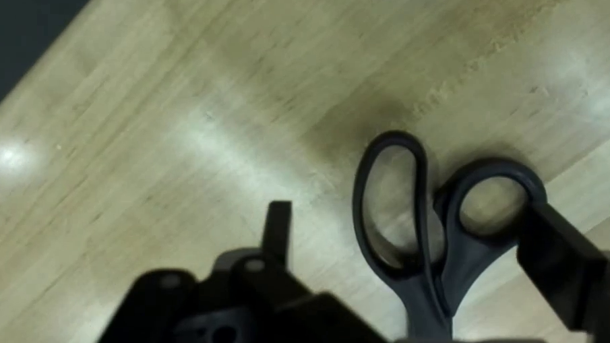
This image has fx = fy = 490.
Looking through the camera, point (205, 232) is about 227 mm away.
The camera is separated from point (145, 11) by 204 mm.
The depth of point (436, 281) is 209 mm.
